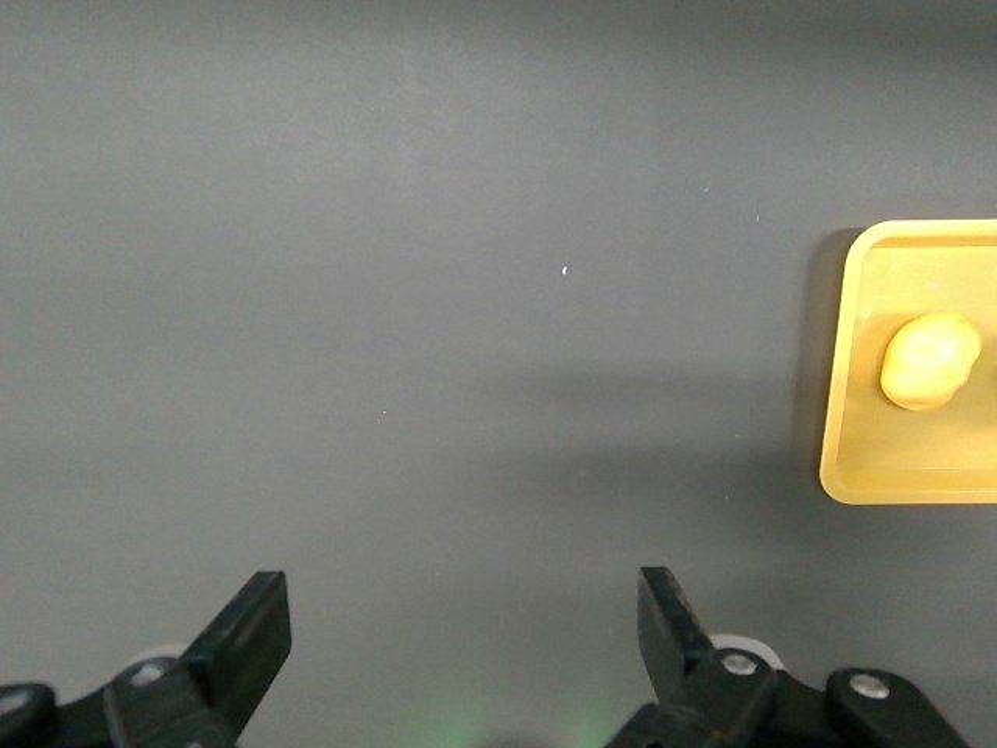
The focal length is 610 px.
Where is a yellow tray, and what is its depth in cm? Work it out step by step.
Position in the image: (908, 268)
Edges: (908, 222), (908, 502)
Size in the image = 502 − 222 = 280 px
Real size ≈ 26.5 cm
Depth = focal length × real size ÷ size in the image = 610 × 26.5 ÷ 280 = 57.7 cm
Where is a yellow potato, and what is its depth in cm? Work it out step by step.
Position in the image: (932, 354)
Edges: (905, 407), (953, 312)
Size in the image = √((953 − 905)² + (407 − 312)²) = 106 px
Real size ≈ 9.0 cm
Depth = focal length × real size ÷ size in the image = 610 × 9.0 ÷ 106 = 51.8 cm
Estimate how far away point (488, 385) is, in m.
0.581
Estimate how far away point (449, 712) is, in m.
0.678
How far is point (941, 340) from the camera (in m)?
0.514
